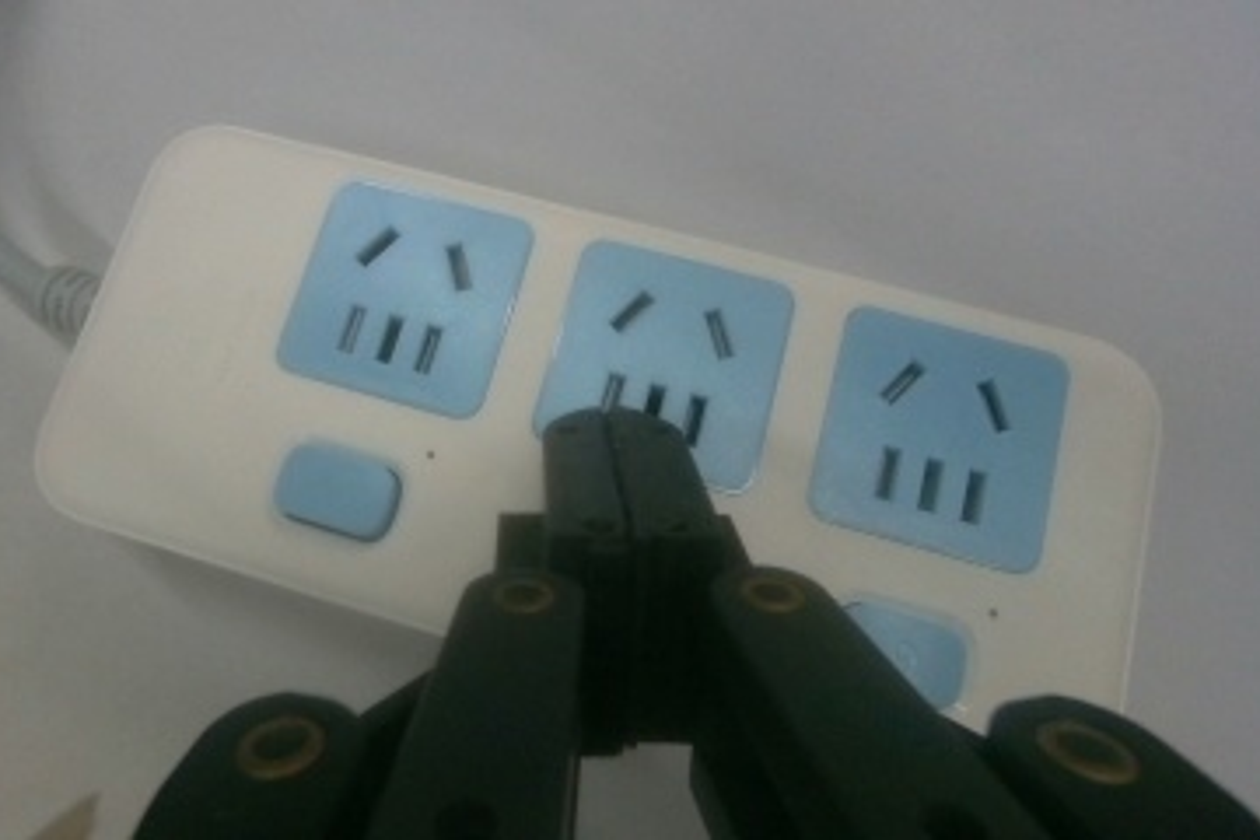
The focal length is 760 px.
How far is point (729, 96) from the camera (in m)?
0.159
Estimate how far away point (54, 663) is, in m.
0.141
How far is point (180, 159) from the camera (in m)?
0.129
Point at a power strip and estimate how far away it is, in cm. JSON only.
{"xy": [365, 313], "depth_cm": 12.0}
